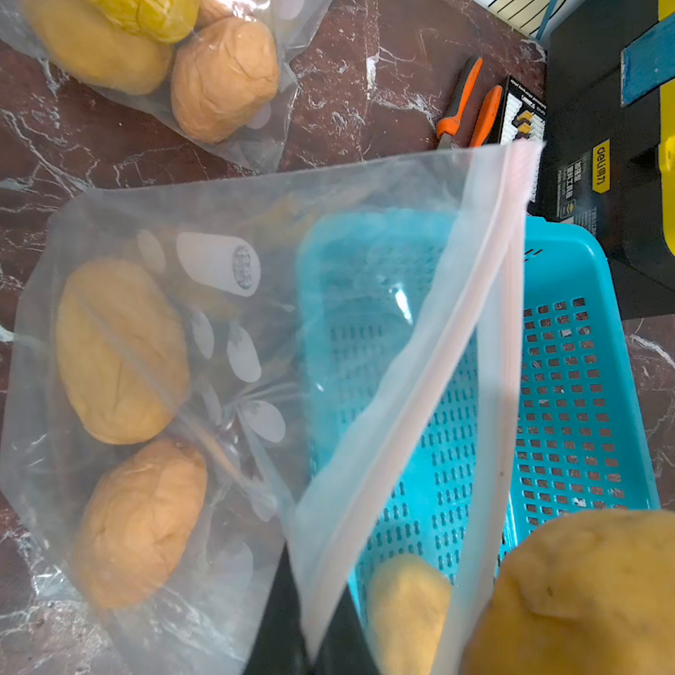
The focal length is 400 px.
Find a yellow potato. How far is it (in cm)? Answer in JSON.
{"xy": [120, 61], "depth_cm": 25.5}
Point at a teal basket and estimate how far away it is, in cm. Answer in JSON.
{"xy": [565, 306], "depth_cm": 33.1}
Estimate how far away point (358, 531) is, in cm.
8.0
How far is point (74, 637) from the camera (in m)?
0.232
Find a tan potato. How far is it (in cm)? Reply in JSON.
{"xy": [144, 509], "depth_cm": 19.6}
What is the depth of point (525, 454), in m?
0.363
